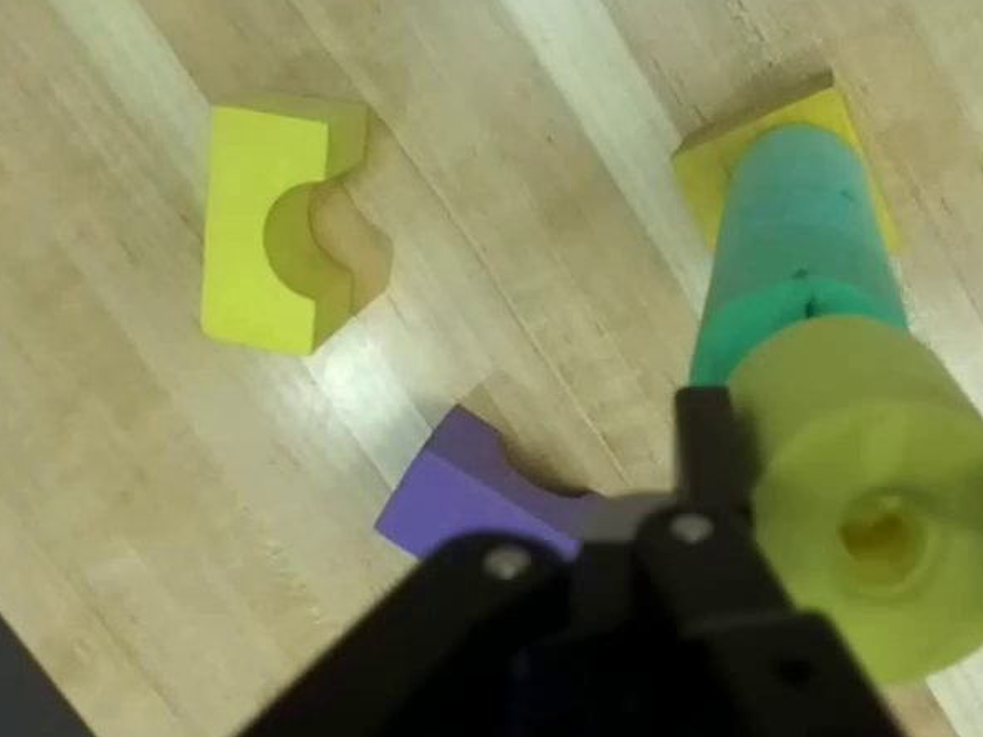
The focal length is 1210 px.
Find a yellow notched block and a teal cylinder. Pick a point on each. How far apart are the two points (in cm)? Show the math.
Yellow notched block: pixel (287, 144), depth ≈ 36.8 cm
Teal cylinder: pixel (801, 247), depth ≈ 21.4 cm
Difference in the image plane ≈ 14.4 cm
Depth difference = 36.8 - 21.4 = 15.4 cm
Distance = sqrt(difference in the image plane^2 + depth difference^2) = sqrt(14.4^2 + 15.4^2) = 21.1 cm
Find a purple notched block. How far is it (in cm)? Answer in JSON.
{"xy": [462, 492], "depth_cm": 39.4}
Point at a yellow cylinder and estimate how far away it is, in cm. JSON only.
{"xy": [889, 492], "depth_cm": 14.7}
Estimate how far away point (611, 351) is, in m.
0.415
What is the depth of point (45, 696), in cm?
177.8
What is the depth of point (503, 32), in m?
0.387
